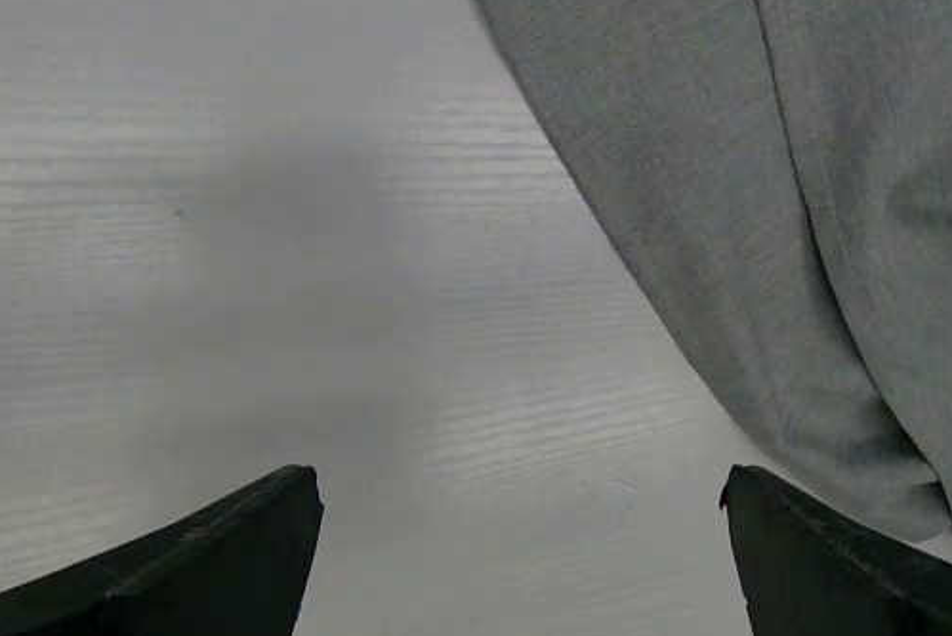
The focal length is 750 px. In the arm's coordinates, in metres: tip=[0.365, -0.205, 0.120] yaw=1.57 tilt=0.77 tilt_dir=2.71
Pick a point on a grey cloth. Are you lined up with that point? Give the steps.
Grey cloth: pixel (861, 195)
Spot straight below the gripper: (412, 387)
Offset right in the picture ≈ 0.166 m
Offset up in the picture ≈ 0.063 m
Picture right, in the arm's axes = (cos(yaw), sin(yaw)) = (cos(1.57), sin(1.57)) = (0.001, 1.000)
Picture up, in the arm's axes = (-sin(yaw), cos(yaw)) = (-1.000, 0.001)
Move = offset right × picture right + offset up × picture up = 0.166 × (0.001, 1.000) + 0.063 × (-1.000, 0.001) = (-0.063, 0.166) m
Goal = tip + move = (0.365, -0.205) + (-0.063, 0.166) = (0.302, -0.039) m
Distance to move = √((-0.063)² + 0.166²) = 0.178 m
Lined up (within 0.02 m)? 0.178 ≥ 0.02, so no
